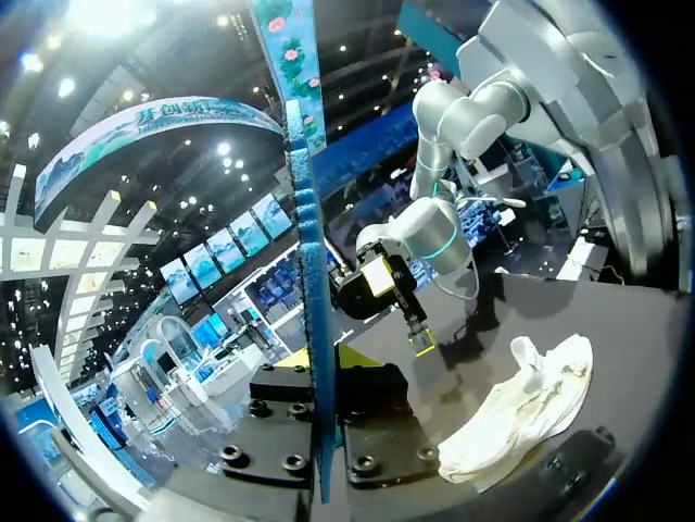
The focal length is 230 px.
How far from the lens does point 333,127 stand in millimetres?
5288

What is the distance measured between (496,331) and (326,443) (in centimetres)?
53.4

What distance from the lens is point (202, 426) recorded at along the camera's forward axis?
11.401 feet

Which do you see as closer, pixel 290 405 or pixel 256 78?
pixel 290 405

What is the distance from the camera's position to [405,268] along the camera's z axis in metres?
0.309

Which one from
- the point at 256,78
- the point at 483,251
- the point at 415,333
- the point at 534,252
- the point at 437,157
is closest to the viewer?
the point at 415,333

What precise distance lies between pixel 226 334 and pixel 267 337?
1.258 metres

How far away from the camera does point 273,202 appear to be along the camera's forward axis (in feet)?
20.325

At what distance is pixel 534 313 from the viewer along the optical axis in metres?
0.368

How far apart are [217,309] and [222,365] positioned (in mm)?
1779

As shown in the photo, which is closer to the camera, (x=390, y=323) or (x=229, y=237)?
(x=390, y=323)

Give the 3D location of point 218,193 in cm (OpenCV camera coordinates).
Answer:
(-319.7, -176.8, 526.2)

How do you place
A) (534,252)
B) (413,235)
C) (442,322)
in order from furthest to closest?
(534,252) → (442,322) → (413,235)

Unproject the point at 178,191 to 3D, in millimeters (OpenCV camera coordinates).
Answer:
(-3848, -1626, 4303)

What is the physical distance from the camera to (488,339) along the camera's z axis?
435 mm

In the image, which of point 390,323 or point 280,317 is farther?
point 280,317

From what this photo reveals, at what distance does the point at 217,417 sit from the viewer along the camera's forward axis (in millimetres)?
3482

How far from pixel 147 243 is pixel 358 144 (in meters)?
5.511

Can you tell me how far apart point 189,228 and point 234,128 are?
3.242 m

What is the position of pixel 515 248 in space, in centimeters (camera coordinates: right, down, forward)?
(199.5, -13.6, 206.9)

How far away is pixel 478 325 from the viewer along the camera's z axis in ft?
1.667

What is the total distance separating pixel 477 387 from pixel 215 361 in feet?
20.014

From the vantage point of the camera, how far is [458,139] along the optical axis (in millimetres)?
382
